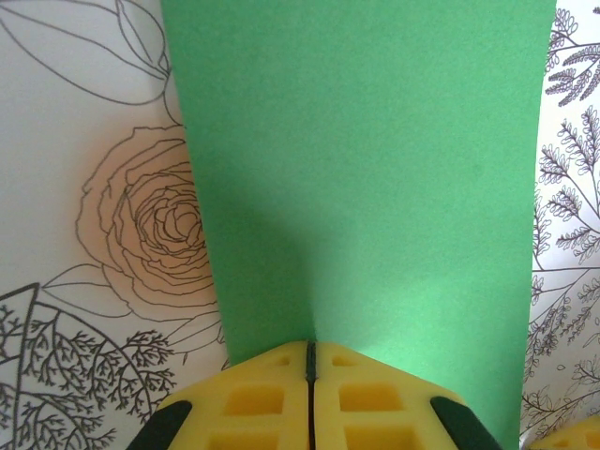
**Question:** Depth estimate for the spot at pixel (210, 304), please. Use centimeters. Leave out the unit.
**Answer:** 8

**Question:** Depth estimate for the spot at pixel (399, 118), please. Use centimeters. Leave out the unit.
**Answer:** 9

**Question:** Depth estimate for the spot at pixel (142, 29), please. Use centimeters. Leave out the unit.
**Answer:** 6

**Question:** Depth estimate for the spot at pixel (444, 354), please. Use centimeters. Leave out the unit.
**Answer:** 12

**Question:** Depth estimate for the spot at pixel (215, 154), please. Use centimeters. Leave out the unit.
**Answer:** 7

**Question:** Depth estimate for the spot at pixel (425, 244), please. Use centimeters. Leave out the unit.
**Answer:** 10

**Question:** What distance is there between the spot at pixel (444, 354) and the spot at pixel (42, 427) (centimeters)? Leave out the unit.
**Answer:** 11

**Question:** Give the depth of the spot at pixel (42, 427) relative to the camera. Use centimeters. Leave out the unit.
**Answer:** 7

